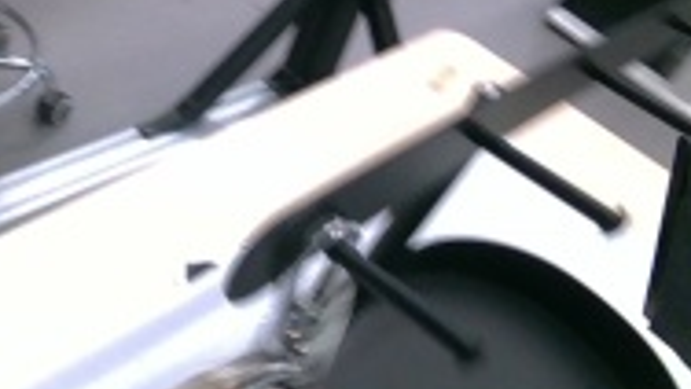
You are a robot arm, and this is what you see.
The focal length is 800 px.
Quick one: depth of the spot at x=586, y=291?

0.43 meters

the spot at x=597, y=27 or the spot at x=31, y=166 nearer to camera

The spot at x=31, y=166

Give me the range from the camera to the spot at x=358, y=1.

1.40 meters

Which is the closer of the two, the spot at x=626, y=321 or the spot at x=582, y=23?

The spot at x=626, y=321

Compute the depth of the spot at x=189, y=133 in camera coordinates.

1.37 meters

Could you tell me how far apart the spot at x=189, y=133 and the spot at x=31, y=166 really are?

0.28 meters

Using depth, how far is the spot at x=597, y=27 from the spot at x=626, y=321?

1.79 meters

What's the spatial distance between the spot at x=358, y=1 and the spot at x=586, y=291?

1.04 meters

